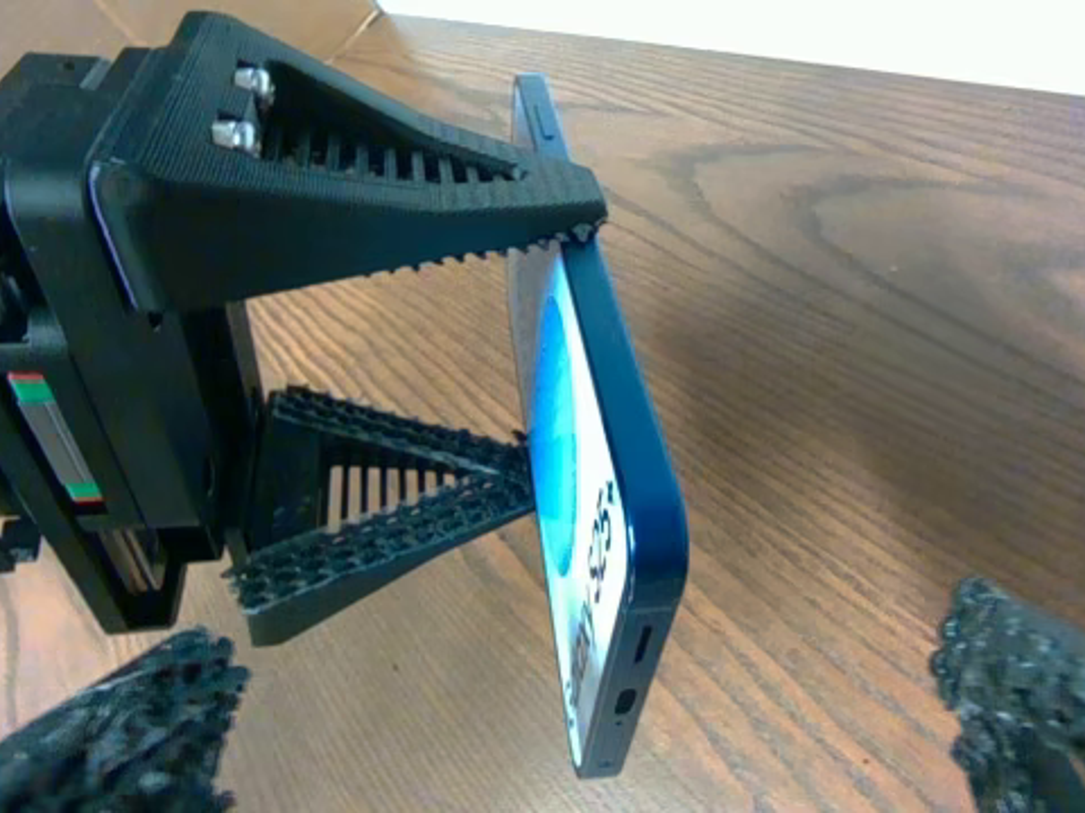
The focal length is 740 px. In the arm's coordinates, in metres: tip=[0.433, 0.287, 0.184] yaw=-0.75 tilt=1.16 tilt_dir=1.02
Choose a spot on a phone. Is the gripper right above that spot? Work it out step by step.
Phone: pixel (604, 484)
Going straight down, the gripper lands at: (599, 708)
Offset right in the image ≈ 0.011 m
Offset up in the image ≈ 0.020 m
Image right, in the arm's axes = (cos(yaw), sin(yaw)) = (cos(-0.75), sin(-0.75)) = (0.732, -0.682)
Image up, in the arm's axes = (-sin(yaw), cos(yaw)) = (0.682, 0.732)
Move = offset right × image right + offset up × image up = 0.011 × (0.732, -0.682) + 0.020 × (0.682, 0.732) = (0.022, 0.007) m
New position = tip + move = (0.433, 0.287) + (0.022, 0.007) = (0.455, 0.294) m
Length of the move = √(0.022² + 0.007²) = 0.023 m
Lined up (within 0.02 m)? 0.023 ≥ 0.02, so no
